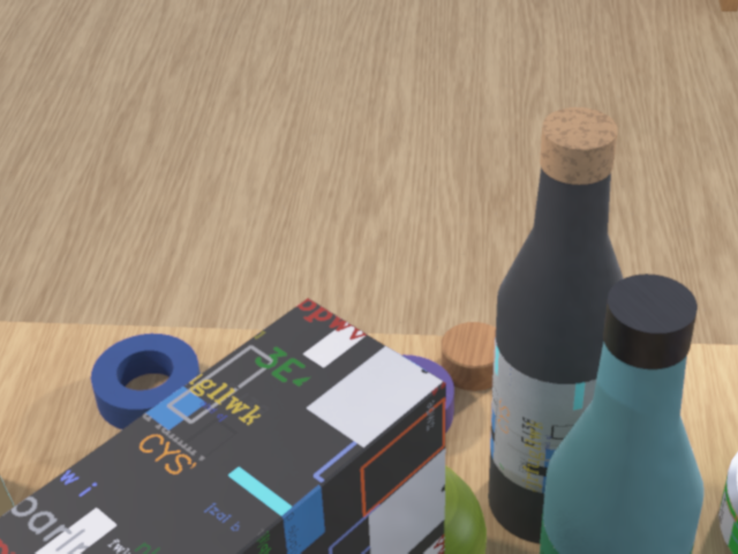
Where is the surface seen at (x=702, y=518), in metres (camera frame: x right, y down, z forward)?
(0.170, 0.123, 0.643)

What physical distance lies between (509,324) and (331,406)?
0.527ft

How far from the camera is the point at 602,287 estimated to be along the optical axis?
53.8 centimetres

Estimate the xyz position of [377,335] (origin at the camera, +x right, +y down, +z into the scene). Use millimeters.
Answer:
(5, 35, 754)

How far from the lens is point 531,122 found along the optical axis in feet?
7.811

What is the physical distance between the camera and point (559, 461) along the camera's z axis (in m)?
0.480

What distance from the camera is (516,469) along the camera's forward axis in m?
0.607

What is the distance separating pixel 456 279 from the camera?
2.047 metres

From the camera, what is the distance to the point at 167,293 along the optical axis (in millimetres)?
2044

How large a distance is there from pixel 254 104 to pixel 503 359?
1943 millimetres

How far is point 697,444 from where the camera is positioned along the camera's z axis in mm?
680

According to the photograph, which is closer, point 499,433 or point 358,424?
point 358,424

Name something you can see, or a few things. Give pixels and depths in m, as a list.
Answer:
- bottle [551, 315]: 0.540 m
- cylinder [469, 356]: 0.709 m

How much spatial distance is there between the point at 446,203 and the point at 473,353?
1502 millimetres

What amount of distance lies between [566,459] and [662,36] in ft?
7.444

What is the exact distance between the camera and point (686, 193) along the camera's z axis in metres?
2.201
